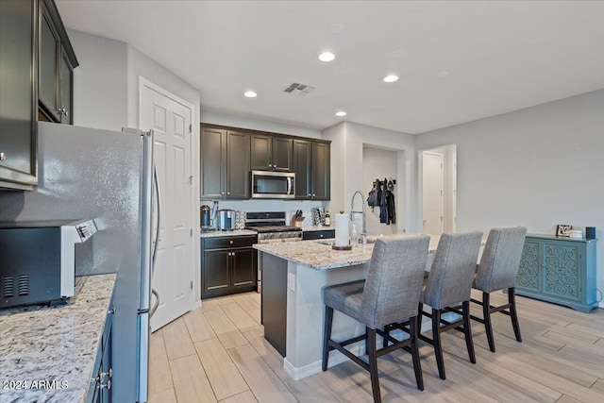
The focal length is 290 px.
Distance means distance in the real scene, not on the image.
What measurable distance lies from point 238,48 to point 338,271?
7.09 ft

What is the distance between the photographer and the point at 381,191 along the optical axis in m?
6.02

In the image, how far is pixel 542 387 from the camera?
2023 millimetres

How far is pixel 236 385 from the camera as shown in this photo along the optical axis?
205cm

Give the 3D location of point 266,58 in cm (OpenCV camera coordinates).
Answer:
(-34, -139, 279)

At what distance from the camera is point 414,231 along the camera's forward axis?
19.1ft

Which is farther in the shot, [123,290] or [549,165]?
[549,165]

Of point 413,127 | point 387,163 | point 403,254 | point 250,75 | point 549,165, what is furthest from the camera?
point 387,163

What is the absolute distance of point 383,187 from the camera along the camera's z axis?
602 cm

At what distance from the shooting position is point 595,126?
358 cm

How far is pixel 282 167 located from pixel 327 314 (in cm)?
300

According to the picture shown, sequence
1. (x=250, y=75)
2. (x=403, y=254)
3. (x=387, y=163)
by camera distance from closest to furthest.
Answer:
(x=403, y=254), (x=250, y=75), (x=387, y=163)

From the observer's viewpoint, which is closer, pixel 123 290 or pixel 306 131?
pixel 123 290

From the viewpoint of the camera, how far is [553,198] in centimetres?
393

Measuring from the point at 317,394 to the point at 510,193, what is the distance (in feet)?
13.7

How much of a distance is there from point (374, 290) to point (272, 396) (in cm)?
100

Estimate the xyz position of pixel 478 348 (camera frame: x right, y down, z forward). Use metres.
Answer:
(1.57, 1.31, 2.55)

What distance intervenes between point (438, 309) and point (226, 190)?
10.3 feet

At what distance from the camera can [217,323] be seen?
3.10 metres

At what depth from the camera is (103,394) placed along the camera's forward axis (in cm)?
118

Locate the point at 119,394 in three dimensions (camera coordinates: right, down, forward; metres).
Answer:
(-1.00, 1.05, 1.58)

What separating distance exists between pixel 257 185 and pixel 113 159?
298 cm
